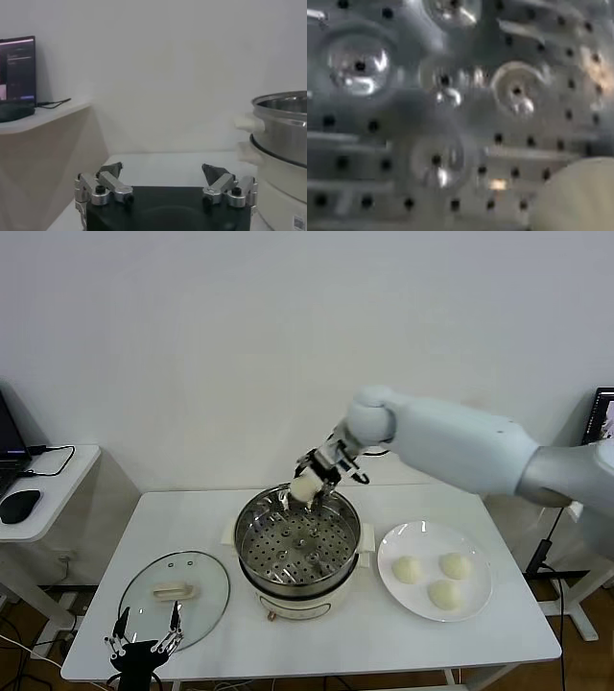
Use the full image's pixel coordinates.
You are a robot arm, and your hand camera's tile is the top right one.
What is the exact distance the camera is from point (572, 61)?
339mm

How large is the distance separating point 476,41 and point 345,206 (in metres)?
0.131

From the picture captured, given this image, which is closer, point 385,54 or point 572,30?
point 385,54

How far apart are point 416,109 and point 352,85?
0.129ft

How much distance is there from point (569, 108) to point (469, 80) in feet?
0.250

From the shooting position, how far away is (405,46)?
1.025ft

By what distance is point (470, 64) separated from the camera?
1.060 ft

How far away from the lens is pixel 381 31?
1.012 ft

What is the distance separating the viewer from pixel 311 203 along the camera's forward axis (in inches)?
11.64

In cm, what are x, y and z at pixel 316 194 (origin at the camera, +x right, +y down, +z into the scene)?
(-8.0, 4.6, 29.6)

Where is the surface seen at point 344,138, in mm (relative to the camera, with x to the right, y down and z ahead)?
(-65, 14, 301)

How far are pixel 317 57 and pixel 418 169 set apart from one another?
87 mm

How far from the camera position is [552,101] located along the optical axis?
33.5 centimetres

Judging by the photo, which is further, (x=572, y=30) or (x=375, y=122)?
(x=572, y=30)

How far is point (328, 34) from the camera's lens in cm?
30.0

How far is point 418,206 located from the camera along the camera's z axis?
31.1 centimetres

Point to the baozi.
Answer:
[597,220]
